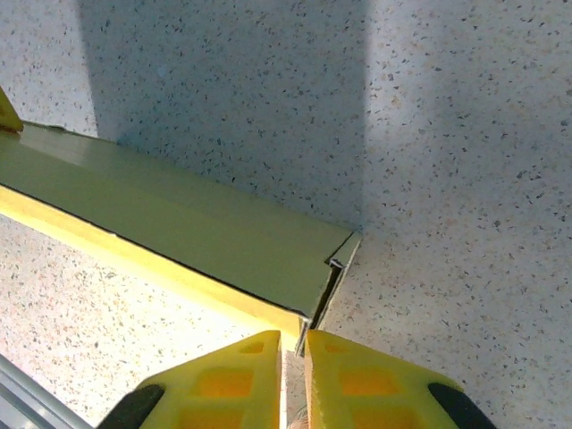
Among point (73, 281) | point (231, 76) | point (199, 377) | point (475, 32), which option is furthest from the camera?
point (73, 281)

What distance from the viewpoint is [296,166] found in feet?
0.783

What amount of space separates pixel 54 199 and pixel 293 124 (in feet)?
0.514

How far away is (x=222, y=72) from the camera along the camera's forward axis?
0.821ft

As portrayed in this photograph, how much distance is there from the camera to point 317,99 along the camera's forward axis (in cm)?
23.4

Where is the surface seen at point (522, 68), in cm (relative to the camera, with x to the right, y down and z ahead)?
(13.9, -8.8, 20.4)

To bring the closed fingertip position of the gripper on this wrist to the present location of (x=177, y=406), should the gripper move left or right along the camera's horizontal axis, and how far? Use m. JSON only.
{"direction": "left", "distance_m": 0.020}

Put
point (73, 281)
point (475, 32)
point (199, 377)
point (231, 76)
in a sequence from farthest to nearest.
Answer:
1. point (73, 281)
2. point (231, 76)
3. point (475, 32)
4. point (199, 377)

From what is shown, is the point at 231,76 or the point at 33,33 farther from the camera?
the point at 33,33

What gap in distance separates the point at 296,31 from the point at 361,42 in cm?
4.5

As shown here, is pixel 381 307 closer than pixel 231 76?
Yes

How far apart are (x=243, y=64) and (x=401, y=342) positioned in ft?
0.711

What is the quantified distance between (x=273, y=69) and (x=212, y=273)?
183 millimetres

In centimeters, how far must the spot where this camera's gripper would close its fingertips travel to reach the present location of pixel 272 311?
1.1

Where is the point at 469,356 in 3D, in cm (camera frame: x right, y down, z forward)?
(11.3, 8.6, 21.5)

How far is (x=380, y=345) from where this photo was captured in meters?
0.228

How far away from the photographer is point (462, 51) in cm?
21.2

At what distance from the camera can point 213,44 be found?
252 mm

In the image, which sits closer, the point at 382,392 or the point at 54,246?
the point at 382,392

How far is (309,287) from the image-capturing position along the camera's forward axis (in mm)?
105

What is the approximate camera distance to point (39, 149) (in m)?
0.150

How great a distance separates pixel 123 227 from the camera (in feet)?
0.375

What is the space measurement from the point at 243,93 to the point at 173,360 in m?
0.205

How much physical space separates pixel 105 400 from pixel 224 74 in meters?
0.273

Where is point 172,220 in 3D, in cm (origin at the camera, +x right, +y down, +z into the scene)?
(-4.1, 0.1, 12.6)

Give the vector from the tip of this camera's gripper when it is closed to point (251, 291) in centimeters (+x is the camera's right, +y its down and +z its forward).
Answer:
(-1.1, -1.4, 0.5)

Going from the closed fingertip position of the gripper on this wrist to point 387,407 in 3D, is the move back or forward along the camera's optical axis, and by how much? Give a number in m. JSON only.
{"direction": "back", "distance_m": 0.035}
